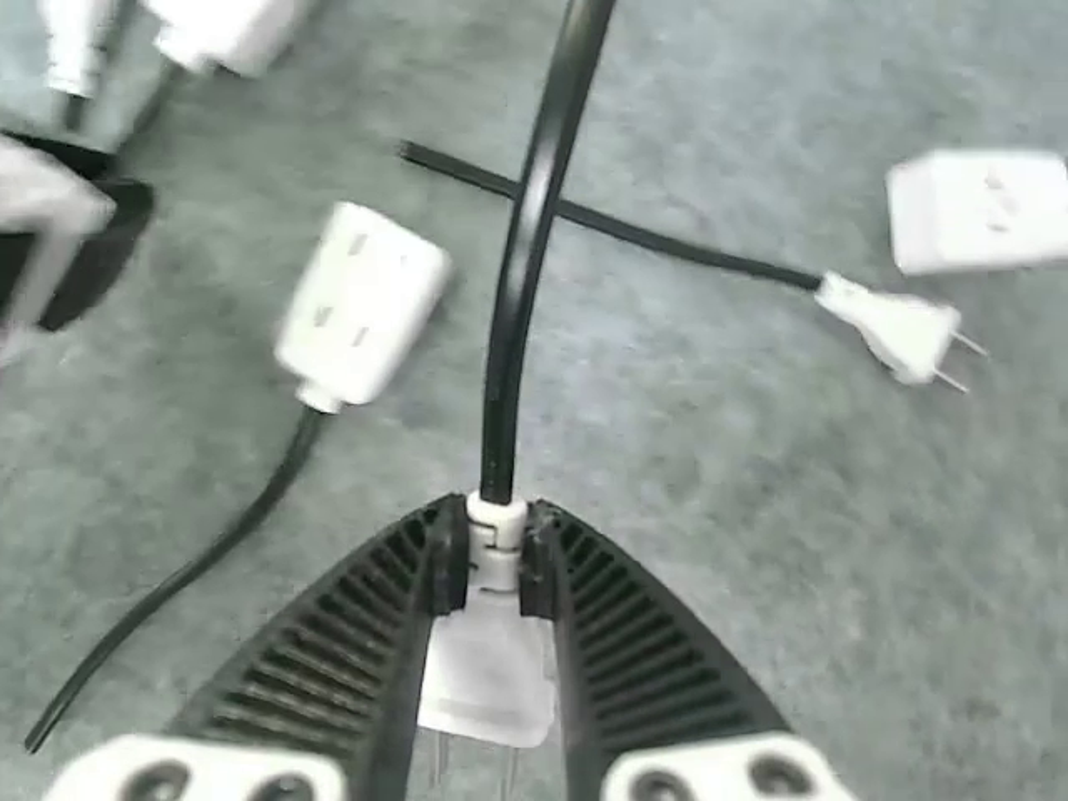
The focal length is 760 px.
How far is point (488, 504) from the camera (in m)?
0.13
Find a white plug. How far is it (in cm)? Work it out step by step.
Pixel: (970, 209)
Opposite edges: (975, 150), (982, 268)
Apparent span = sqrt((982 - 975)^2 + (268 - 150)^2) = 118 px
Physical span ≈ 3.3 cm
Depth = focal length * physical span / apparent span = 760 * 3.3 / 118 = 21.3 cm
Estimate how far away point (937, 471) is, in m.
0.23
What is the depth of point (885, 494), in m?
0.23
